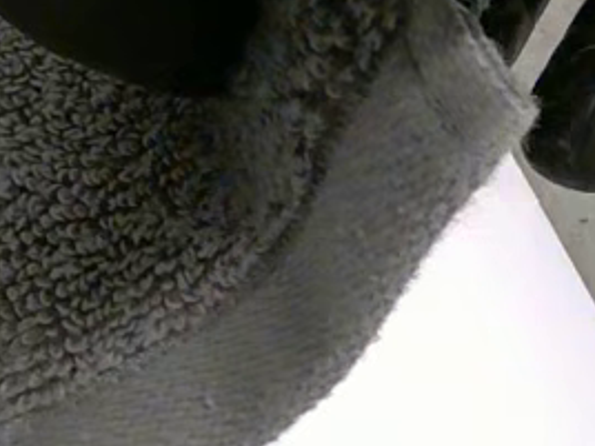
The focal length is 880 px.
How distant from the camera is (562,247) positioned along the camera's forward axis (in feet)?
1.846

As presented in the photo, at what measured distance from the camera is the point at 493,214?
49.6 cm

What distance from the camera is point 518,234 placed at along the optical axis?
50.8cm

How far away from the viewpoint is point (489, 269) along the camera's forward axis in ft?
1.523

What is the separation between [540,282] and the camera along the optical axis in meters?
0.505
